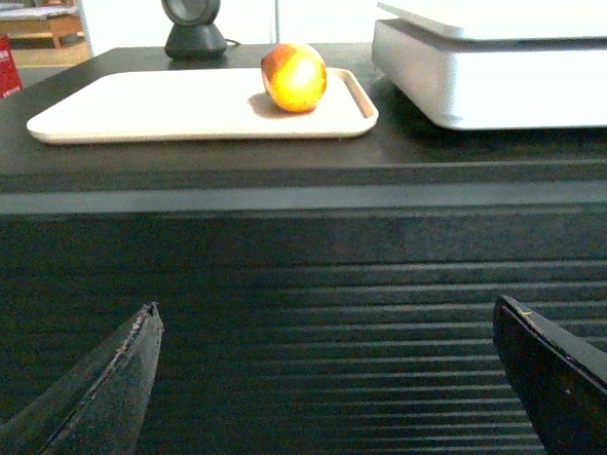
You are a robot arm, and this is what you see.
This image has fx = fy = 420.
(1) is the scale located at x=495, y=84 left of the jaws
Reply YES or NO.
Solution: NO.
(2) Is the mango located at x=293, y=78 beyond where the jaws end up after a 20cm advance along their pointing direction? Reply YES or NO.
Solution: YES.
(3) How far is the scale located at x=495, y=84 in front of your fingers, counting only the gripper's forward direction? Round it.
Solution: 9in.
